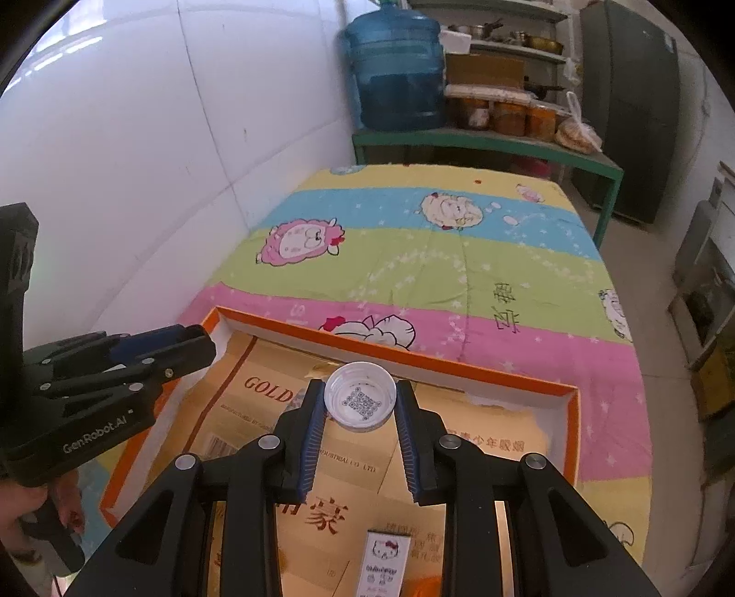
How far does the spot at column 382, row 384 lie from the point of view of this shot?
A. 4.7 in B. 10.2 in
A. 4.7 in
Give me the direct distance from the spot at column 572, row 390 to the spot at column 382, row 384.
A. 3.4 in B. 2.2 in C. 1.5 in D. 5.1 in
D. 5.1 in
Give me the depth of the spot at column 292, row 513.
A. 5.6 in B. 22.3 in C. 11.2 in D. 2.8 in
A. 5.6 in
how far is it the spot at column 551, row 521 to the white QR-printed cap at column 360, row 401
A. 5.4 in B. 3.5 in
B. 3.5 in
